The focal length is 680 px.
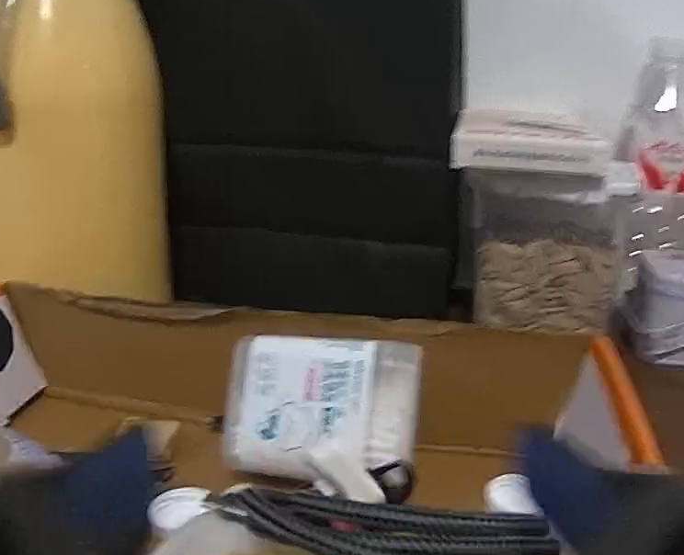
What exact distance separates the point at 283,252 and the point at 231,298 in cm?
5.9

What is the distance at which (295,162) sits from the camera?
487mm

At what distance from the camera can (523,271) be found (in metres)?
0.45

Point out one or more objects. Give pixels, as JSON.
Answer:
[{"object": "black braided cable", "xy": [394, 526]}]

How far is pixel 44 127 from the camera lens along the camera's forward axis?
36.9 cm

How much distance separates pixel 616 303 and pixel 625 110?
168 mm

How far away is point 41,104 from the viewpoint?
36.5cm

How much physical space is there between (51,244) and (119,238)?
0.145ft

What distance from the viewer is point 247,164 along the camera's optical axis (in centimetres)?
49.8

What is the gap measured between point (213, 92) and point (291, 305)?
172 millimetres

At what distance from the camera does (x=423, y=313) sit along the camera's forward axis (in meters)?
0.49

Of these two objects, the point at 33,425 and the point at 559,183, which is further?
the point at 559,183

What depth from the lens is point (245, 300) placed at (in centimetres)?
52.4

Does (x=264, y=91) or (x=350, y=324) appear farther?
(x=264, y=91)

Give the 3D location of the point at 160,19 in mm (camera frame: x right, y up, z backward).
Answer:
(-140, 199, -490)

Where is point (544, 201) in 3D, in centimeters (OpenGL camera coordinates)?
(13.3, 4.9, -43.3)

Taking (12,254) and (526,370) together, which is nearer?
(526,370)

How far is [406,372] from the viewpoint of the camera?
29.3 centimetres
